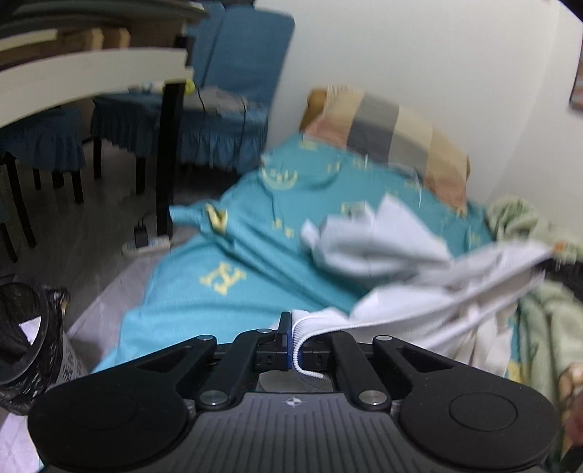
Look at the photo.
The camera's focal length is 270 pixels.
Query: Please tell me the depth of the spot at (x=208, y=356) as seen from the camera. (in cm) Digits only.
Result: 8.6
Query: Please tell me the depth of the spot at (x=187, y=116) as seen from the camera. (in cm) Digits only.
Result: 84.7
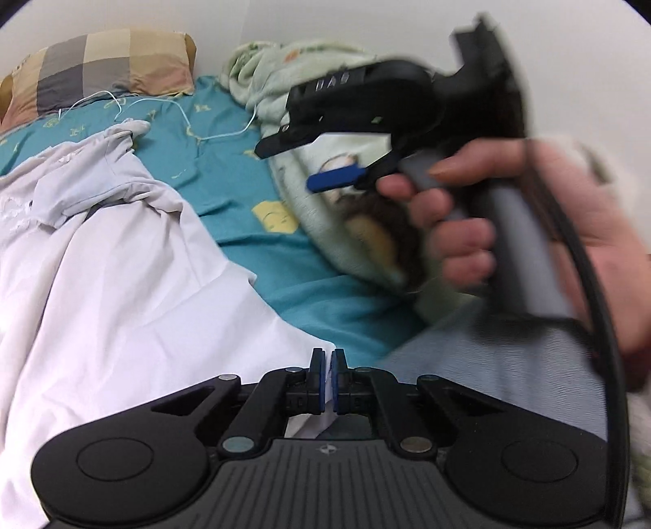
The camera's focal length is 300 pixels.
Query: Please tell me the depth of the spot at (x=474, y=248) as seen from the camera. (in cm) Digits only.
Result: 13.5
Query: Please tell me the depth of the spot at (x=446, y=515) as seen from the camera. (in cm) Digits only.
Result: 3.7
